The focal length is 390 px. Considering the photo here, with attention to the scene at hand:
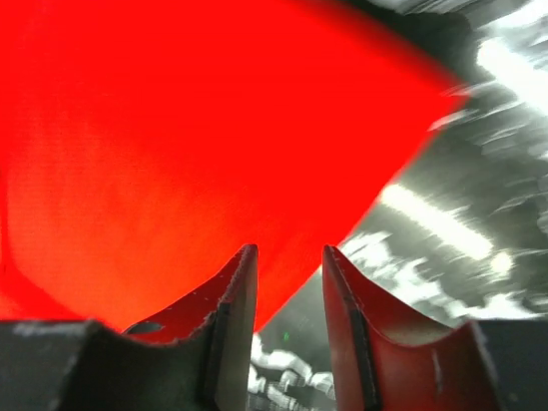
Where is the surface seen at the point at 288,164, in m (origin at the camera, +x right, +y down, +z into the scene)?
(0.009, -0.023, 0.219)

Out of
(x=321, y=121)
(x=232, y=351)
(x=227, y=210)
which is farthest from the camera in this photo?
(x=227, y=210)

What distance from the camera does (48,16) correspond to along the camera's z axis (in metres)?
0.229

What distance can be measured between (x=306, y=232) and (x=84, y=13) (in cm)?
17.6

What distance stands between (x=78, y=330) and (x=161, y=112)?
8.41 inches

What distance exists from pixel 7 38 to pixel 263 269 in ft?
0.712

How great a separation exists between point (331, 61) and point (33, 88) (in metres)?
0.198

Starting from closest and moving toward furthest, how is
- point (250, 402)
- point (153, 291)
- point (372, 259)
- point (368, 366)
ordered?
point (368, 366) < point (372, 259) < point (153, 291) < point (250, 402)

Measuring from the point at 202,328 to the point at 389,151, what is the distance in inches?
5.85

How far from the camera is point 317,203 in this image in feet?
0.736

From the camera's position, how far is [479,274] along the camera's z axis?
8.20 inches

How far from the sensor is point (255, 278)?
0.465ft

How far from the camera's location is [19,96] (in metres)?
0.267

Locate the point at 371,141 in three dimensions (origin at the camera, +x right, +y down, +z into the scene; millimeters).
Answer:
(49, -33, 195)

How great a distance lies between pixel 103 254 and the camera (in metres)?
0.323

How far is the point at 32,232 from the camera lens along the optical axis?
34.3cm

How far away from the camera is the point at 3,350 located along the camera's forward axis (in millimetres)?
34

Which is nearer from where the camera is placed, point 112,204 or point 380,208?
point 380,208

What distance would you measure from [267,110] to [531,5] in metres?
0.124

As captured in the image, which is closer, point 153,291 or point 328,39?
point 328,39

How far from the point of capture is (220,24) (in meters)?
0.195

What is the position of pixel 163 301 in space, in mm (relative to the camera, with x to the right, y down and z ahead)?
(-90, 79, 324)

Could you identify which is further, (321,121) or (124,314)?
(124,314)
